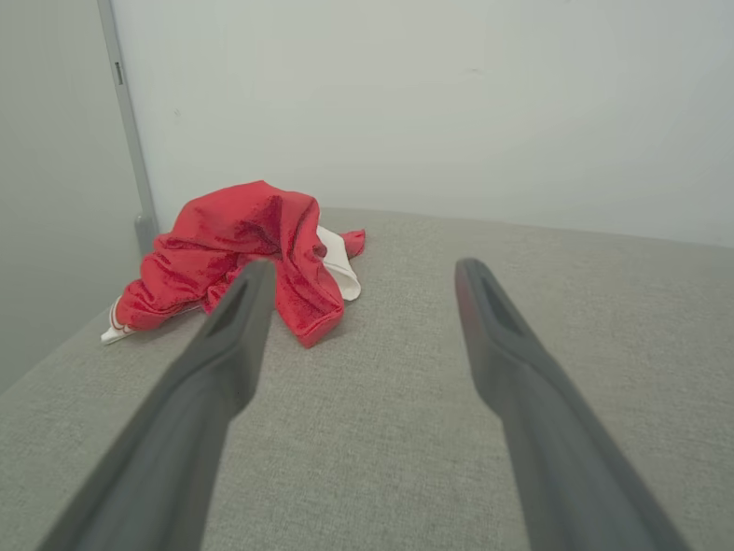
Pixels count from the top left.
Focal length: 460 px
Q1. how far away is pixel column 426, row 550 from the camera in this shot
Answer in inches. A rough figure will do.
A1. Approximately 9in.

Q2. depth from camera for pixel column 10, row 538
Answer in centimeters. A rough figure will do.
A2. Close to 25cm.

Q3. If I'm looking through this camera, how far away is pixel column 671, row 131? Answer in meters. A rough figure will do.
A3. Around 0.58m.

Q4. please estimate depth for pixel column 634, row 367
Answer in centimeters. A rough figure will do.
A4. The depth is 30cm.

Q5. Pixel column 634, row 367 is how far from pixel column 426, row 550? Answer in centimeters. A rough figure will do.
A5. My estimate is 18cm.

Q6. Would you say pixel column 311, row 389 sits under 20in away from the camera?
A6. Yes.

